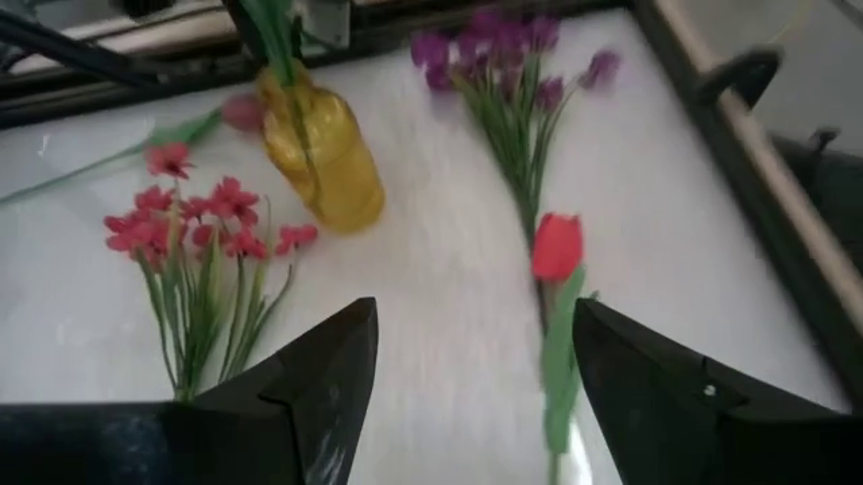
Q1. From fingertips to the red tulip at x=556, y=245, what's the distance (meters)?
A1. 0.195

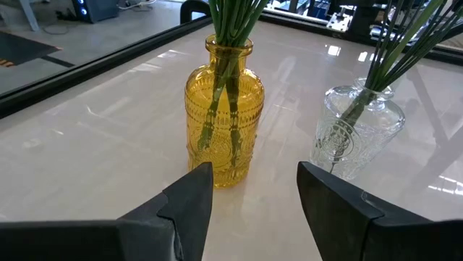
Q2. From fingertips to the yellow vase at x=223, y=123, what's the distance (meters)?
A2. 0.075

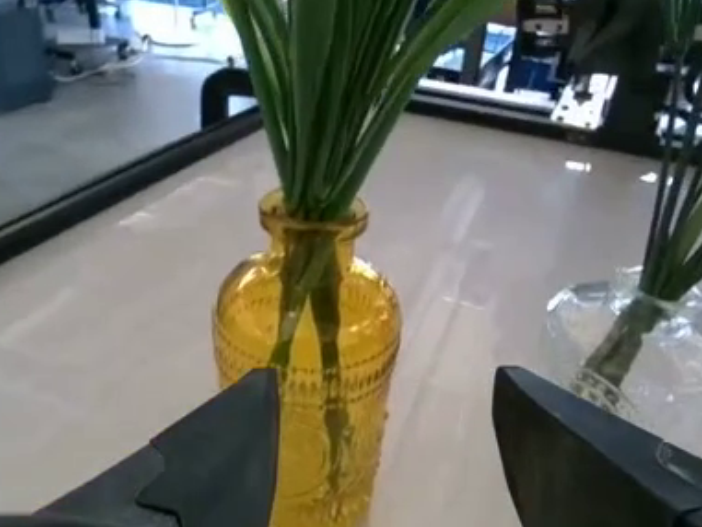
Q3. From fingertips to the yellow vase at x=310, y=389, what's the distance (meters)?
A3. 0.080

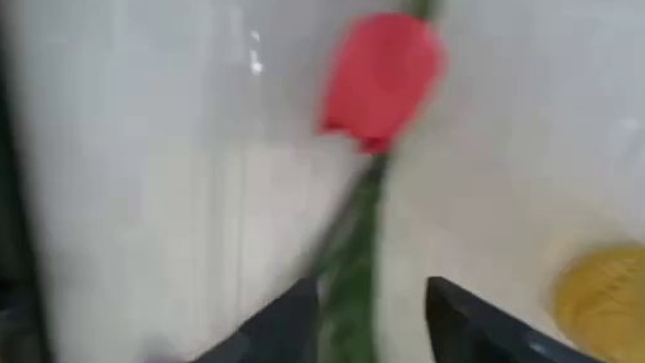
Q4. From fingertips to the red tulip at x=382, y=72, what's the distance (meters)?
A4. 0.076

